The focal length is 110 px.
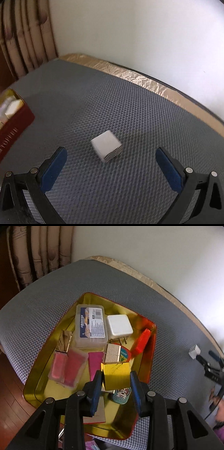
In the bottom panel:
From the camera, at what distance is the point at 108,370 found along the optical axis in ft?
0.351

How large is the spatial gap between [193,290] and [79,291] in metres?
0.494

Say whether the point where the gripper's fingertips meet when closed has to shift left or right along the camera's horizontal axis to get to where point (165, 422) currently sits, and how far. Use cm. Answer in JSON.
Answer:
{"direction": "right", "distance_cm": 2.4}

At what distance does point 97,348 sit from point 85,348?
0.90 inches

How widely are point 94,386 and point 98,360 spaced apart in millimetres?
107

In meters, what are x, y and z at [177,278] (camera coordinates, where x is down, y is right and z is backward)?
(-0.287, 0.300, -0.366)

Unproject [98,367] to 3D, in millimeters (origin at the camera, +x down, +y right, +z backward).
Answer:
(53, -25, -183)

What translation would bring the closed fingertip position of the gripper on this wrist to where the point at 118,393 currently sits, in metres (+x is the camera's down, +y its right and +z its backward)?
(0.056, 0.005, -0.042)

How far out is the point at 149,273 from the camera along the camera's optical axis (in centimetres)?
43.5

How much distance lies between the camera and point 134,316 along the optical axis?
23.1 cm

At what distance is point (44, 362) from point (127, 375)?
0.149 metres

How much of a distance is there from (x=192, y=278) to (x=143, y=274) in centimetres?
24.5

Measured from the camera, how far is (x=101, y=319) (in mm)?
204

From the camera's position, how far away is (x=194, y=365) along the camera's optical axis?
0.255 m

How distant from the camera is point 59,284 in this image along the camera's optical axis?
0.931ft

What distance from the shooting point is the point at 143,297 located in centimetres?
33.9

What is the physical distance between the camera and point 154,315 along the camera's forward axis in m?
0.308

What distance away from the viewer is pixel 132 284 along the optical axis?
364 mm

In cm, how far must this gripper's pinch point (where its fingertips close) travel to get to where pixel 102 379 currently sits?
2.8

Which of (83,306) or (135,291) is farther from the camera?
(135,291)

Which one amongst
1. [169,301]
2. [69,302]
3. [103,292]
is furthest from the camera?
[169,301]

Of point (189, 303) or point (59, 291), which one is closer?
point (59, 291)

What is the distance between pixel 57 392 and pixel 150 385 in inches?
7.64

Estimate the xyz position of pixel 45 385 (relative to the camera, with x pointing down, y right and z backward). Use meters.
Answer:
(0.089, -0.131, -0.160)

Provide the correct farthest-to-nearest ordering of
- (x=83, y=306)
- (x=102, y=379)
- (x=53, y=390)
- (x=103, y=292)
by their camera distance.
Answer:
(x=103, y=292) > (x=83, y=306) > (x=53, y=390) > (x=102, y=379)

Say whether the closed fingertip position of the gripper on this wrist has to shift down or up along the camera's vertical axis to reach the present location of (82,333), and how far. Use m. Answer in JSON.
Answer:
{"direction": "up", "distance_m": 0.051}

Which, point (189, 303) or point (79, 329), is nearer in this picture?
point (79, 329)
